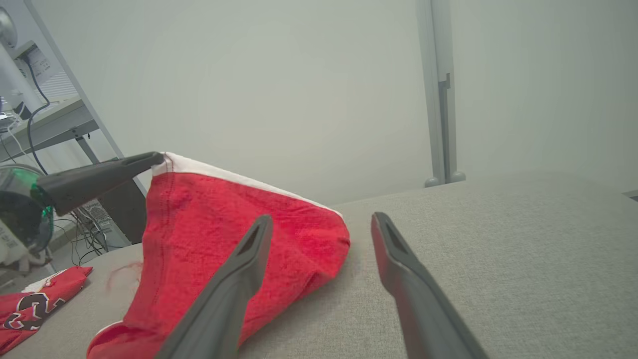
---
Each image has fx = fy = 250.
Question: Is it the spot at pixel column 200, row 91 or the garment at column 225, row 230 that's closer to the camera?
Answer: Looks like the garment at column 225, row 230.

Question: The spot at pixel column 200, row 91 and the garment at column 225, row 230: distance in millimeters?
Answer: Roughly 573 mm in a straight line.

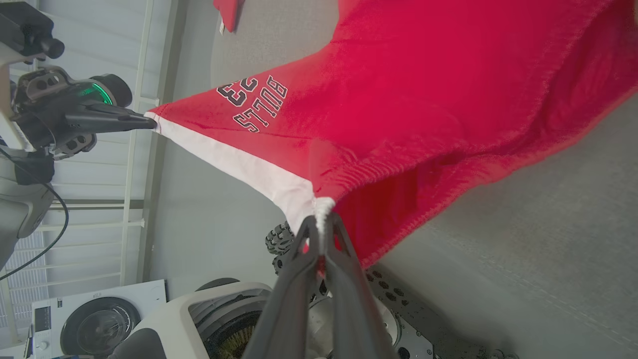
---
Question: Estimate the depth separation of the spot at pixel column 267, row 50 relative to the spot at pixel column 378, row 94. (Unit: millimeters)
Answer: Depth difference is 165 mm.

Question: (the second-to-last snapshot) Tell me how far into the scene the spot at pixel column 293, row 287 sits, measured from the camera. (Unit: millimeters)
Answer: The camera is 237 mm from the spot at pixel column 293, row 287.

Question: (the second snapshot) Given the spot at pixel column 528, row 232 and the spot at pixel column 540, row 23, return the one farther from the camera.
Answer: The spot at pixel column 528, row 232 sits farther back.

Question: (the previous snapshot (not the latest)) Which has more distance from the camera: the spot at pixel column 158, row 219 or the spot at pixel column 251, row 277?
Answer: The spot at pixel column 158, row 219.

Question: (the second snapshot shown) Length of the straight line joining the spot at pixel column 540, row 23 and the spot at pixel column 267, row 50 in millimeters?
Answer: Somewhere around 322 mm.

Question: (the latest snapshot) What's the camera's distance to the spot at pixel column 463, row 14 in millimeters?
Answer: The spot at pixel column 463, row 14 sits about 159 mm away.

